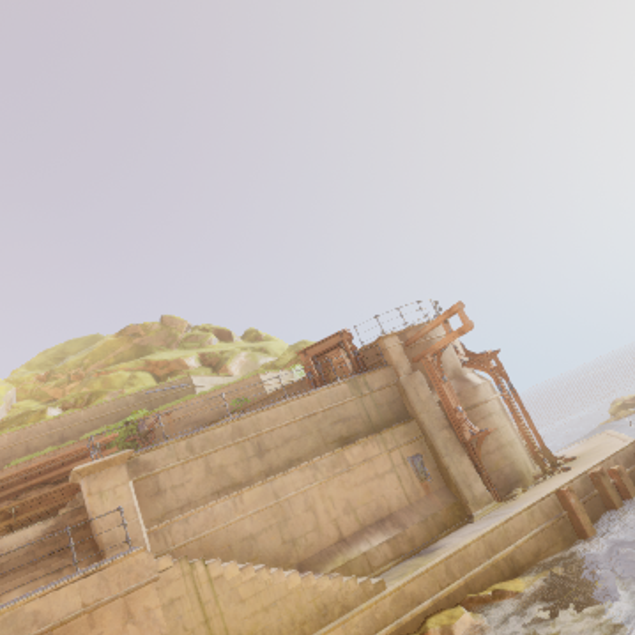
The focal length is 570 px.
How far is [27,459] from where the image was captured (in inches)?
945

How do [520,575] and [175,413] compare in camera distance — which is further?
[175,413]

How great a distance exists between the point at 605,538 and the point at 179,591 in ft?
43.9

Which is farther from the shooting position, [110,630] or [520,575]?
[520,575]

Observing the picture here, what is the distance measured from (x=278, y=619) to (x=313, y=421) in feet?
21.8

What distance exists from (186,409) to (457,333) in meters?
12.4

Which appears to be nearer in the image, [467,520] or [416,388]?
[467,520]

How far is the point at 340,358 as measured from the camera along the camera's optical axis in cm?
2235

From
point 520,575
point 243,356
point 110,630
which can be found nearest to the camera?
point 110,630

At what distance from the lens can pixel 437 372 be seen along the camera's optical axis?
21.5 m

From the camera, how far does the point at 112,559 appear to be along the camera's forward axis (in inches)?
522

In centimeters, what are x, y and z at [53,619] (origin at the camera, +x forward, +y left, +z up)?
(1243, 549, -625)

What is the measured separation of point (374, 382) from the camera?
70.0 feet

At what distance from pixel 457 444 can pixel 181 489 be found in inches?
384

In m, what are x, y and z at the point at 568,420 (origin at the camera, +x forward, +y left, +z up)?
(72.52, -31.36, -12.67)

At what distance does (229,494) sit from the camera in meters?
17.7

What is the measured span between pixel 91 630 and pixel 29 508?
9.64 metres

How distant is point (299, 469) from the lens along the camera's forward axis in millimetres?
18677

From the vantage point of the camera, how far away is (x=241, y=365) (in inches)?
1410

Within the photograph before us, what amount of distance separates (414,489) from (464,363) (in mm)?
5798

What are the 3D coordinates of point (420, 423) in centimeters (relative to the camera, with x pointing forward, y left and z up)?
(2097, -370, -379)

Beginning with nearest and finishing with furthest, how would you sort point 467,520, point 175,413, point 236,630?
point 236,630 < point 467,520 < point 175,413

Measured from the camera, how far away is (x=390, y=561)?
18.2 m
